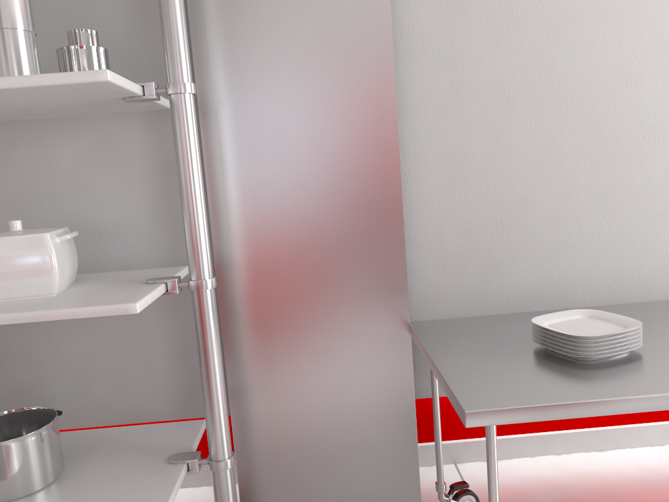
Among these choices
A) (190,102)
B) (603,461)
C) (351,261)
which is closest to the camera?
(190,102)

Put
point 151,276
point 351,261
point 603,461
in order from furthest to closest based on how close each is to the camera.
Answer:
point 603,461 → point 351,261 → point 151,276

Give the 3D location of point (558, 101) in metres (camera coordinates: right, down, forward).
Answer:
(0.71, -0.48, 1.84)

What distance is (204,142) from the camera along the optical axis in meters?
1.76

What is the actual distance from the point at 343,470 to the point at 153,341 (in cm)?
76

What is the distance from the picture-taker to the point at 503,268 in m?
1.91

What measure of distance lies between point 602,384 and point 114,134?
1.53m

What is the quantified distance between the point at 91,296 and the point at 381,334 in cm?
88

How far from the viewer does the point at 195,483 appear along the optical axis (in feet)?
7.45

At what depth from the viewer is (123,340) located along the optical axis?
1.90m

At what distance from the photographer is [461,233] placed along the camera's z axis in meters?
1.89

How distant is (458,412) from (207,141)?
42.2 inches

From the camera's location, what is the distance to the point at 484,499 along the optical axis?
2038mm

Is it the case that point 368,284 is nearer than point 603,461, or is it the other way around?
point 368,284

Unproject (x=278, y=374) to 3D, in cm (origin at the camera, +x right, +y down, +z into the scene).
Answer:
(-18, 40, 186)

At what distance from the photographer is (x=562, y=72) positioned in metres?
1.83

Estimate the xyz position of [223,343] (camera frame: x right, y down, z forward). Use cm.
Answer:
(-35, 29, 184)

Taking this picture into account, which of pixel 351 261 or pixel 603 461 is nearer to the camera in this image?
pixel 351 261

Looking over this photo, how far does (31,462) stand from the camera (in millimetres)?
1498

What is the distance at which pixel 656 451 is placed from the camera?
7.44 feet

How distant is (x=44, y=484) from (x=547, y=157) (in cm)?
175

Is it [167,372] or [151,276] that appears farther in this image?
[167,372]

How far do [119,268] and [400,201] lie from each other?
927 mm
